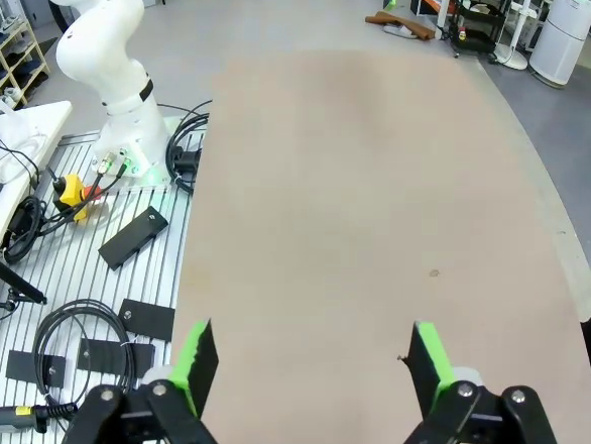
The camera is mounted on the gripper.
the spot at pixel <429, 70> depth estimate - 77.1 cm
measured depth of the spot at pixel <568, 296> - 43.9 cm
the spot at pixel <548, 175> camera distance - 178.1 cm
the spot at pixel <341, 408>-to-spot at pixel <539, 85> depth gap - 196.8 cm
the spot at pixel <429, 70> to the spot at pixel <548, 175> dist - 157.2 cm
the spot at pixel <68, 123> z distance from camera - 210.9 cm
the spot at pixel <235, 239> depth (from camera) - 51.2 cm
